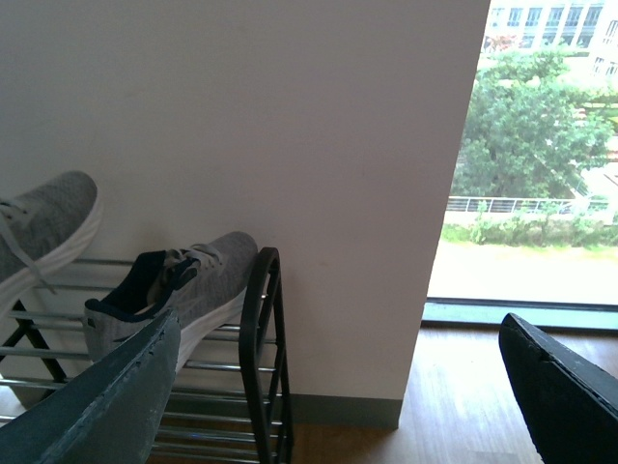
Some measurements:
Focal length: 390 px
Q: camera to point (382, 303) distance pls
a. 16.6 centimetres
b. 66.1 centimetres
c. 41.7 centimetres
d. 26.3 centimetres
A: b
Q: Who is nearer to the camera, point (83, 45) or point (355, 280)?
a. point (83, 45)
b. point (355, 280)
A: a
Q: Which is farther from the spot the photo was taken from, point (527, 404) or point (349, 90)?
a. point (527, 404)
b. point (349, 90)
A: b
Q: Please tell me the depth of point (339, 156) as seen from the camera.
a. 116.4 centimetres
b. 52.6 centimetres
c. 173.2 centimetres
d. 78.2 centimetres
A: b
